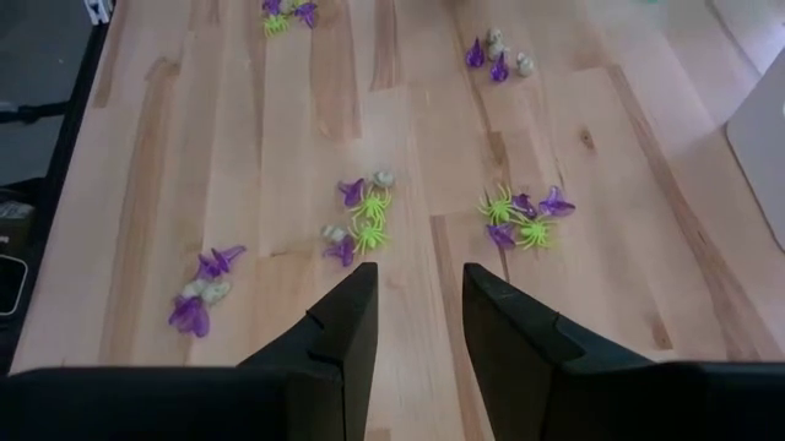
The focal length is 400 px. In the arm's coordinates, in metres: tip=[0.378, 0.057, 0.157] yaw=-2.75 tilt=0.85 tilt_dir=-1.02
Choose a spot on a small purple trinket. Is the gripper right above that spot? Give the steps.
Small purple trinket: at (475, 55)
Going straight down, the gripper lands at: (454, 364)
Offset right in the picture ≈ 0.037 m
Offset up in the picture ≈ 0.255 m
Picture right, in the arm's axes = (cos(yaw), sin(yaw)) = (cos(-2.75), sin(-2.75)) = (-0.924, -0.382)
Picture up, in the arm's axes = (-sin(yaw), cos(yaw)) = (0.382, -0.924)
Move = offset right · picture right + offset up · picture up = 0.037 · (-0.924, -0.382) + 0.255 · (0.382, -0.924) = (0.063, -0.250) m
Goal = tip + move = (0.378, 0.057) + (0.063, -0.250) = (0.441, -0.193) m
Distance to move = √(0.063² + (-0.250)²) = 0.258 m
Lined up (within 0.02 m)? 0.258 ≥ 0.02, so no
